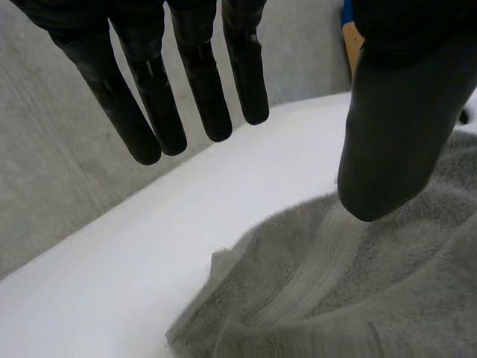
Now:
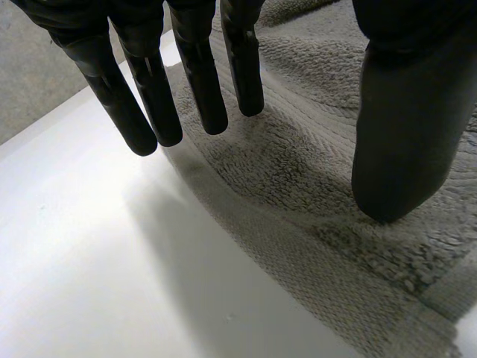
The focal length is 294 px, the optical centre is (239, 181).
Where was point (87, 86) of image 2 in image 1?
[5, 277]
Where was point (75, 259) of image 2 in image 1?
out of view
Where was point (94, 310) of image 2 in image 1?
out of view
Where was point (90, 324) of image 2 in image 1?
out of view
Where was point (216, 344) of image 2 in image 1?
out of view
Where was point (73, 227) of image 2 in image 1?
out of view
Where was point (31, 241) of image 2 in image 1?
out of view
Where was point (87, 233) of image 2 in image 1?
out of view
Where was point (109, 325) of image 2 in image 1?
out of view
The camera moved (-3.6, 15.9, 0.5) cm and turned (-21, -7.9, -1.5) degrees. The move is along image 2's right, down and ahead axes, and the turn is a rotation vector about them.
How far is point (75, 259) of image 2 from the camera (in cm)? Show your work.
Same point in image 1: out of view, so can't triangulate
Estimated depth ≈ 18.2 cm
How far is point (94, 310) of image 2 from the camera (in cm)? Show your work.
Same point in image 1: out of view, so can't triangulate
Estimated depth ≈ 14.4 cm
